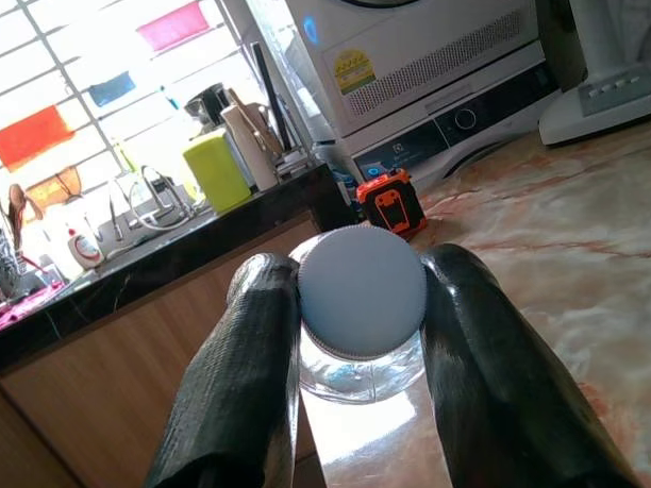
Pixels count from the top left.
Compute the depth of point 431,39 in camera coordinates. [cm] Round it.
Somewhere near 97 cm.
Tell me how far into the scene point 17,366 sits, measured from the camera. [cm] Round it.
It's about 108 cm away.
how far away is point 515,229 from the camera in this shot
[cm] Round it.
It's about 50 cm away.
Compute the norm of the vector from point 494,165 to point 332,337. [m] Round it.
Close to 0.77 m.
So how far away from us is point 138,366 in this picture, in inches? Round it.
Roughly 45 in from the viewpoint.
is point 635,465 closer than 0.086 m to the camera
No
